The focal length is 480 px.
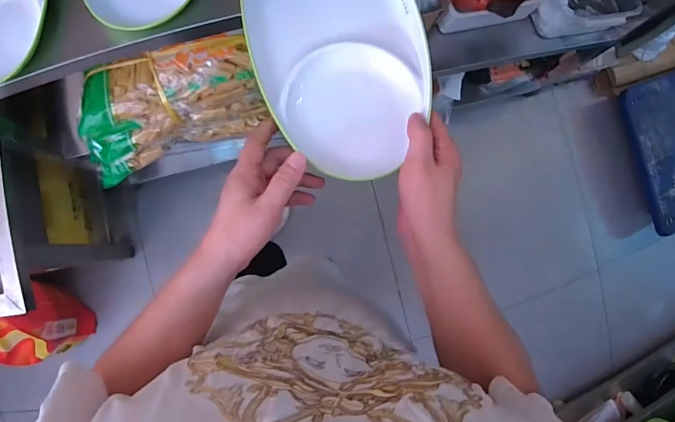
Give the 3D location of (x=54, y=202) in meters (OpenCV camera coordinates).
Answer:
(-0.779, -0.007, 1.151)

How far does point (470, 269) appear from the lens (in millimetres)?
464

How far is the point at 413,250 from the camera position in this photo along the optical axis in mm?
478

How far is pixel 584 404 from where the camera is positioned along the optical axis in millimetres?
1515

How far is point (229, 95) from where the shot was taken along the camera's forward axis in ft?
2.66

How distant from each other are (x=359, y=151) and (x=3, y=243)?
68.5 cm

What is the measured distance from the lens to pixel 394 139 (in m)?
0.48

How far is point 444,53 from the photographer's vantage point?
3.450ft

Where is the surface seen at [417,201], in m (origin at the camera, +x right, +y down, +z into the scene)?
(0.077, -0.008, 0.457)

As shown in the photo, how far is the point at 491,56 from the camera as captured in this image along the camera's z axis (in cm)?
115.3

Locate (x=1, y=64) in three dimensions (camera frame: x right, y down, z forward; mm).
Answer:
(-427, -175, 472)

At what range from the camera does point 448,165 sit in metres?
0.46

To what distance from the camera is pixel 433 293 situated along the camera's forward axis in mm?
472

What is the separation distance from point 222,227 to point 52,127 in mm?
803

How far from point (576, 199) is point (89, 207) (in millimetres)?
1728
